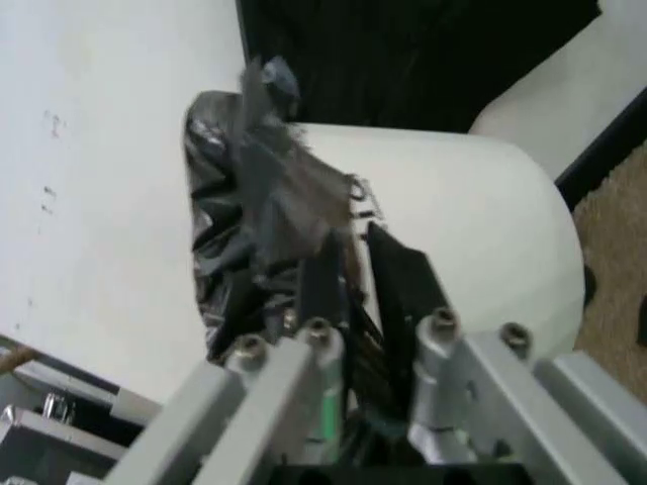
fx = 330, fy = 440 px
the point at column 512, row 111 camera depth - 44.3 cm
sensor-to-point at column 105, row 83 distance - 43.5 cm
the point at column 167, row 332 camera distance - 67.3 cm
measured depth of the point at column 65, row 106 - 45.1 cm
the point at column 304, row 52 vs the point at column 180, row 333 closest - the point at column 304, row 52
